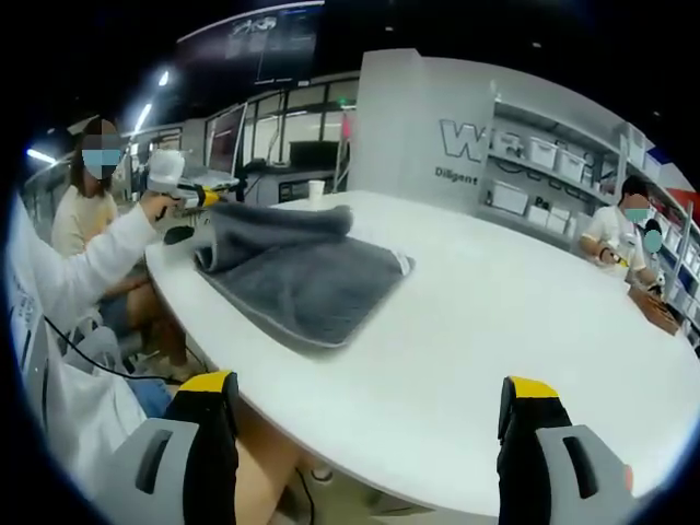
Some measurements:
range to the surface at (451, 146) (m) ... 2.3
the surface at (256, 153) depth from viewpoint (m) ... 4.3
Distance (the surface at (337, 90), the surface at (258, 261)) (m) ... 4.0
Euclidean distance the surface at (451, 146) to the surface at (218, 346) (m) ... 2.9
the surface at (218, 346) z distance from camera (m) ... 0.2
